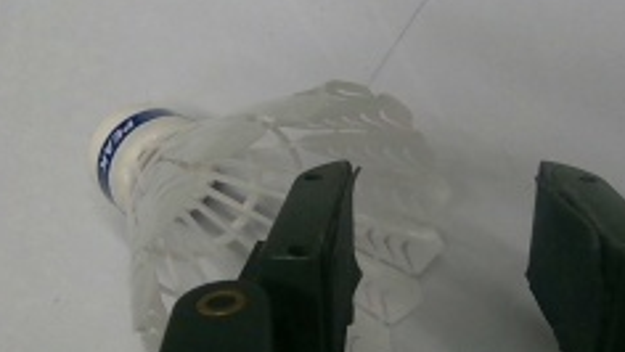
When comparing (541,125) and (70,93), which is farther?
(70,93)

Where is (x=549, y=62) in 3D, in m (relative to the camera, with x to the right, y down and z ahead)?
(0.056, -0.027, 0.131)

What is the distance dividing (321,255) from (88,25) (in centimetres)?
14.2

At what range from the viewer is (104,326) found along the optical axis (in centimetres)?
14.5

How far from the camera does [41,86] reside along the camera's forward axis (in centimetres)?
18.3

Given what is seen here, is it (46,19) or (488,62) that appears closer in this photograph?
(488,62)

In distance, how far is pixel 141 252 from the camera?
145 millimetres

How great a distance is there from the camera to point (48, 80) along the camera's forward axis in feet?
0.600

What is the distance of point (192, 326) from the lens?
68 millimetres

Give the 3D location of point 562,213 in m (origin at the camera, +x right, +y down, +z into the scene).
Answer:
(0.037, 0.005, 0.081)

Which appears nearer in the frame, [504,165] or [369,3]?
[504,165]

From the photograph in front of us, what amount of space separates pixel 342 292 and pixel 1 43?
161 millimetres

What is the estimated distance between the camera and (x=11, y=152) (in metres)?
0.177

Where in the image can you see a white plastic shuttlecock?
(239, 197)

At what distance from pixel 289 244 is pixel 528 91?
81 mm

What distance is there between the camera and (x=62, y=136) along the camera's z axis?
6.81 inches

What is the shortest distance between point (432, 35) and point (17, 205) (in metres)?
0.121

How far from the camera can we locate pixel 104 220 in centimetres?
15.7
